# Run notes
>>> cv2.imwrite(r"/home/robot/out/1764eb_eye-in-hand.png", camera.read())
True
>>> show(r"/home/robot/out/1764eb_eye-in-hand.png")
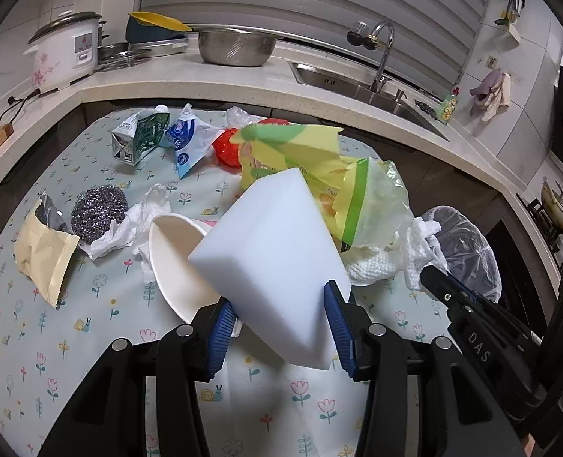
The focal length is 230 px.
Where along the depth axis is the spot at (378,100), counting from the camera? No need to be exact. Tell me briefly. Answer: Close to 830 millimeters.
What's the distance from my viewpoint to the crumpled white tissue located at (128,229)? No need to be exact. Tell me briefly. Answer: Around 198 millimeters.
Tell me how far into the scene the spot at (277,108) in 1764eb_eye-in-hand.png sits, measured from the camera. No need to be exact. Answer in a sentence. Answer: It's about 452 millimeters away.
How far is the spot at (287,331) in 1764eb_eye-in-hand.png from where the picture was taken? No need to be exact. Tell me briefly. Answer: Around 105 millimeters.
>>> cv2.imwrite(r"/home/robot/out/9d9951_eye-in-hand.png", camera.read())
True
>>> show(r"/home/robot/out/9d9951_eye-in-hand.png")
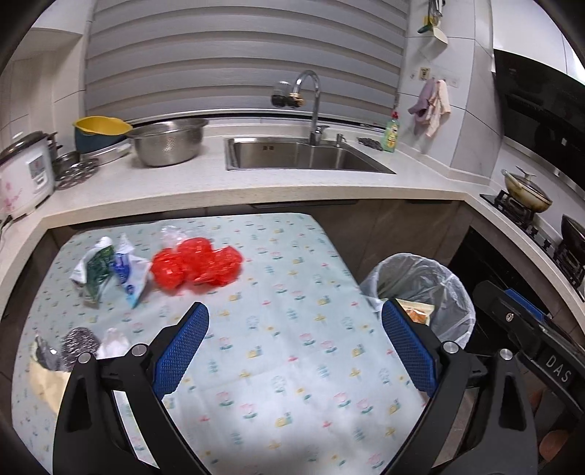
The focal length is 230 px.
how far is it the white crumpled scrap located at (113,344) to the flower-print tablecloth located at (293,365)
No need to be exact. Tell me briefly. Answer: Straight line: 237 millimeters.
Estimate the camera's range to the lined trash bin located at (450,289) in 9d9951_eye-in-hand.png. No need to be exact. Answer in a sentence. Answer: That's 401 millimeters.
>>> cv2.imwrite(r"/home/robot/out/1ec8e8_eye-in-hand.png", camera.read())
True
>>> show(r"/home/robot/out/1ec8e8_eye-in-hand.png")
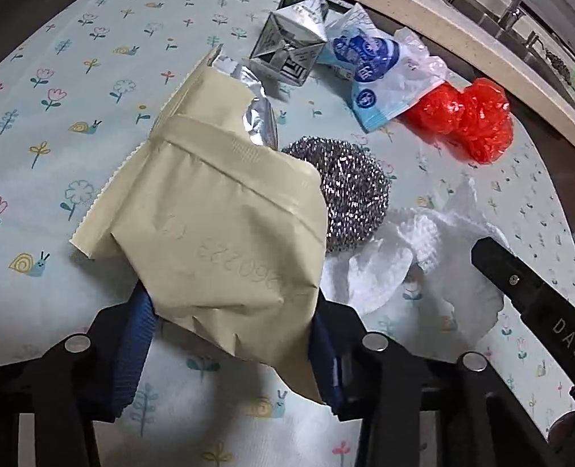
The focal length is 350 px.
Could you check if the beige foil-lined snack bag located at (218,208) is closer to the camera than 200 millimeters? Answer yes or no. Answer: yes
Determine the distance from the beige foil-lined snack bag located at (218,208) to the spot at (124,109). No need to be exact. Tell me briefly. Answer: Roughly 159 millimeters.
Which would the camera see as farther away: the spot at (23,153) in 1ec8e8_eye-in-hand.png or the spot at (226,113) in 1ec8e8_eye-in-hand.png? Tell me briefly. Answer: The spot at (23,153) in 1ec8e8_eye-in-hand.png, I'd say.
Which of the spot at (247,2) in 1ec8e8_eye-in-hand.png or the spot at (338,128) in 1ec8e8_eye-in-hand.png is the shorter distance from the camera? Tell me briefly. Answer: Should be the spot at (338,128) in 1ec8e8_eye-in-hand.png.
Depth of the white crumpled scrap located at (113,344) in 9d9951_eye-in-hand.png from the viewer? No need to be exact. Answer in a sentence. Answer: The depth is 196 millimeters.
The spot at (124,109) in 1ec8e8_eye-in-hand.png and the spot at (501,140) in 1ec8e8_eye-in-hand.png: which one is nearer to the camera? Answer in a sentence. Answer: It's the spot at (124,109) in 1ec8e8_eye-in-hand.png.
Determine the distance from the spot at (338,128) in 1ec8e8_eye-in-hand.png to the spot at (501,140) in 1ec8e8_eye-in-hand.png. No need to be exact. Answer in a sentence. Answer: The distance is about 191 millimeters.
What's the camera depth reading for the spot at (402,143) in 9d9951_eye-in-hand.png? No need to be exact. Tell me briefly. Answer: About 1099 millimeters from the camera.
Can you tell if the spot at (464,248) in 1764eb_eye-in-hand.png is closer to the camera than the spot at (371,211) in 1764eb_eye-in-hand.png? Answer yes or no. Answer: no
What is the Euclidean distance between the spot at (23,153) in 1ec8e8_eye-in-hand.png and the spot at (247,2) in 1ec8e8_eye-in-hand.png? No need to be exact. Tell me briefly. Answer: About 311 millimeters apart.
